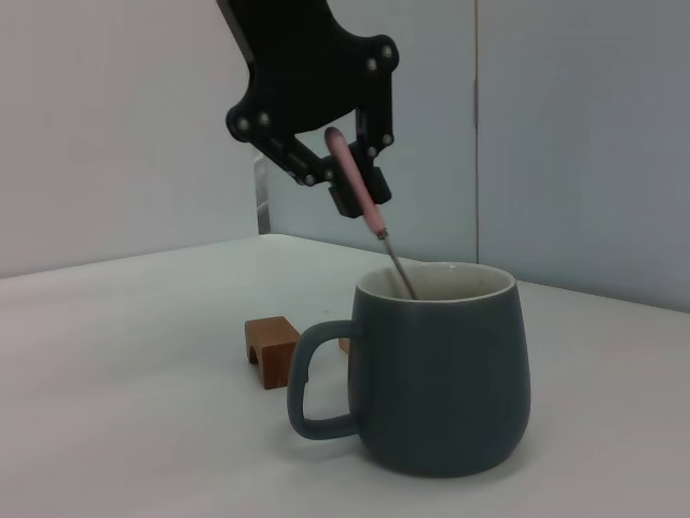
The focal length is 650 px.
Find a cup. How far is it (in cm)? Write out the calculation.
Location: (439, 367)
Opposite edges: (291, 370), (528, 370)
Size in pixels = 528 - 291 = 237 px
Real size ≈ 11.4 cm
Depth = focal length × real size / size in pixels = 650 × 11.4 / 237 = 31.3 cm
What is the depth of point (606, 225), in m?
0.589
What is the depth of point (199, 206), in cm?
91.3
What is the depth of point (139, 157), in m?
0.851
